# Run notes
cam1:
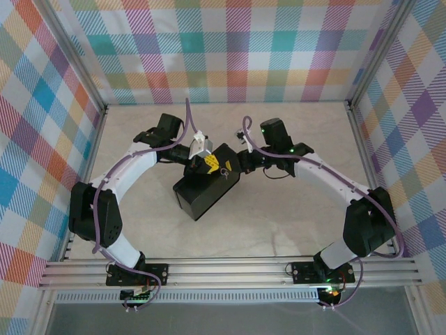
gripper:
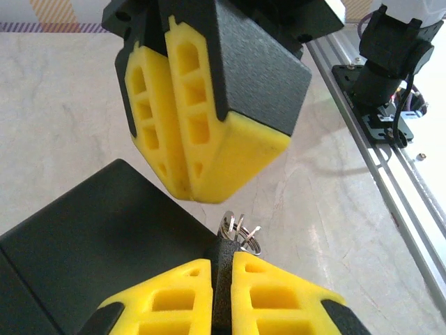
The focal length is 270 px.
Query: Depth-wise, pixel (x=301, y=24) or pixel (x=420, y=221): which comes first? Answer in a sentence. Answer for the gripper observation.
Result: Pixel (x=301, y=24) is nearer.
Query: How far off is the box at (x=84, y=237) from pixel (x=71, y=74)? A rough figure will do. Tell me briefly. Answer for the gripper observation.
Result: approx 47 centimetres
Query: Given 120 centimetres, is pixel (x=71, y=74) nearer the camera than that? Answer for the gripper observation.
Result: yep
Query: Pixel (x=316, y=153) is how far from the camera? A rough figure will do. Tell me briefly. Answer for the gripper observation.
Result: Maybe 40 centimetres.
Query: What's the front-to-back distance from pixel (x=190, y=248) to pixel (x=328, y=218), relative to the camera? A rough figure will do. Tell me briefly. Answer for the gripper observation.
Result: 21 centimetres behind.
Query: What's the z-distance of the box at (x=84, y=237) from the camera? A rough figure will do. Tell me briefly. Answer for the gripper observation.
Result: 13 centimetres or so.
